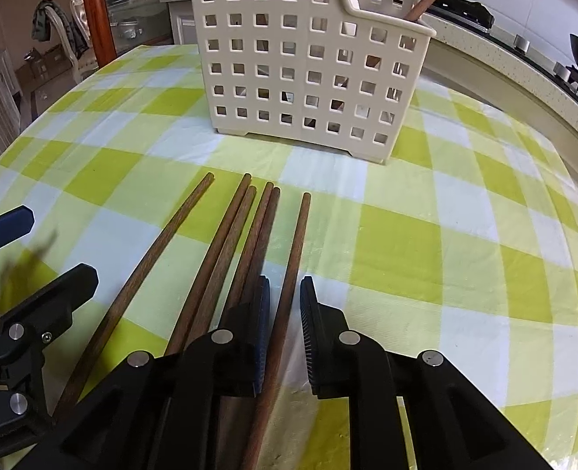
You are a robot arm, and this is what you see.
For the spot at pixel <412, 195> versus the spot at pixel <325, 7>, the deeper object is the spot at pixel <412, 195>.
The depth of the spot at pixel <71, 179> is 17 cm.
The spot at pixel <204, 122> sits 21 cm from the camera.
The spot at pixel <377, 222> appears at a camera distance of 16 cm.
The distance between the camera and the spot at pixel <344, 212> comes out to 16 cm.
The spot at pixel <485, 194> appears at a camera distance of 18 cm.
The distance of the spot at pixel <412, 195> from the spot at pixel <485, 194> is about 8 cm.
